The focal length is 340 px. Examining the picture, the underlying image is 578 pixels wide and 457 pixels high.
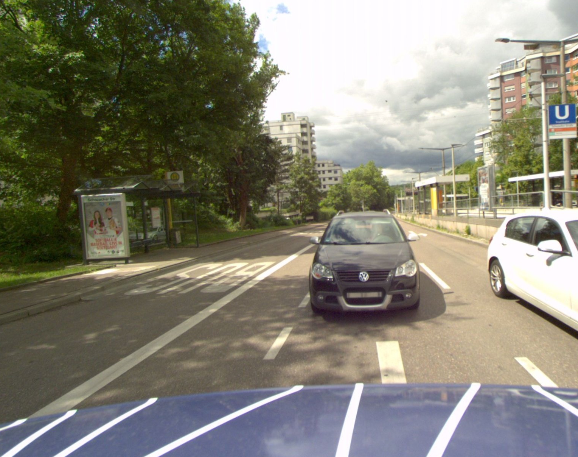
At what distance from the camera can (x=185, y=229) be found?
2614 cm

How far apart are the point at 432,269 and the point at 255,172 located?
2402cm

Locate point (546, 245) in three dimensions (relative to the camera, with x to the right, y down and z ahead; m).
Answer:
(3.55, 0.25, 4.16)

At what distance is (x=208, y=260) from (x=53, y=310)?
19.4ft

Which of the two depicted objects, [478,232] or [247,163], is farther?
[247,163]

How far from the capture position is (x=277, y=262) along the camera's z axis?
11.9m

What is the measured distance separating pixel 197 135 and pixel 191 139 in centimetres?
238

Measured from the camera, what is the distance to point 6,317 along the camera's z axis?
692 centimetres

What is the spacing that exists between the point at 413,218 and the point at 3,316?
34175 mm

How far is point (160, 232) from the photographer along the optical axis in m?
19.7

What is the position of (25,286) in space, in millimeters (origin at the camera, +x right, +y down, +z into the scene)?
(-5919, 1302, 9595)

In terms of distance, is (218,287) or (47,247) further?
(47,247)

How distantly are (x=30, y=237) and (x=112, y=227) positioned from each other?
16.1 feet

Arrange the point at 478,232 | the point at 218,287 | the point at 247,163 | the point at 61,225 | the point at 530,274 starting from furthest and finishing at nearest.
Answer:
the point at 247,163
the point at 61,225
the point at 478,232
the point at 218,287
the point at 530,274

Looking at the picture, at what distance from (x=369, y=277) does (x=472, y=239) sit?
1155 cm

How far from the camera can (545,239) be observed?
4102mm

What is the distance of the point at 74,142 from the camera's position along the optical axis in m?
15.5

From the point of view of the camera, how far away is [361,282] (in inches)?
173

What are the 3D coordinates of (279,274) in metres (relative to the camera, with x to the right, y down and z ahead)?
(-0.14, 1.23, 9.60)

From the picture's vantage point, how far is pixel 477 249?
11755 mm

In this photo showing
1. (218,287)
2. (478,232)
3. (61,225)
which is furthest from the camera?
(61,225)

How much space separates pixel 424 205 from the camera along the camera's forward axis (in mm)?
28077

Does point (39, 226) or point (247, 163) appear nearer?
point (39, 226)
